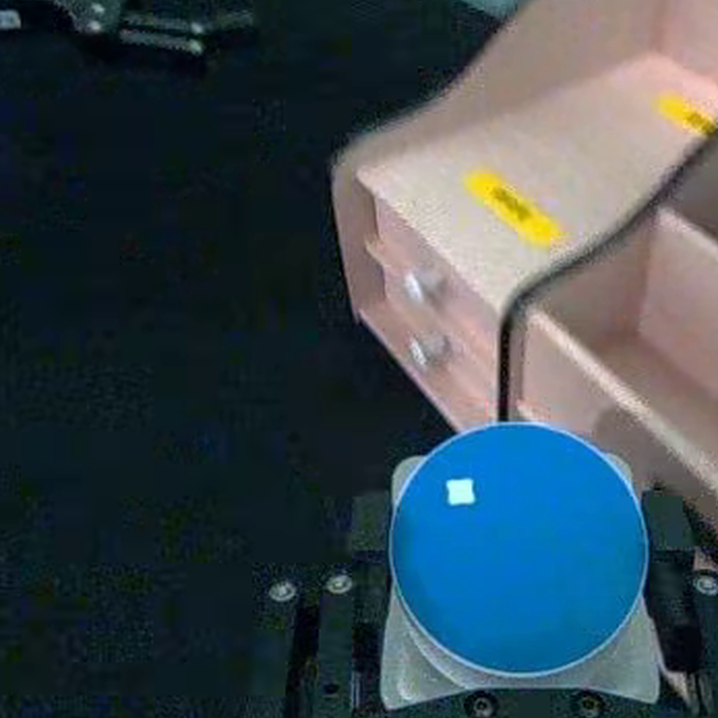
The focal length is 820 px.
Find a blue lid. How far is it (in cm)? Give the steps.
Location: (518, 528)
Opposite edges: (392, 550), (646, 550)
Span in pixels = 646 - 392 = 254 px
Actual span ≈ 4.5 cm
Depth = focal length * actual span / span in pixels = 820 * 4.5 / 254 = 14.5 cm
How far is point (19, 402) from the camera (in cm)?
34.9
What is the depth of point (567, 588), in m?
0.14
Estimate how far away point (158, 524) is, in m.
0.31
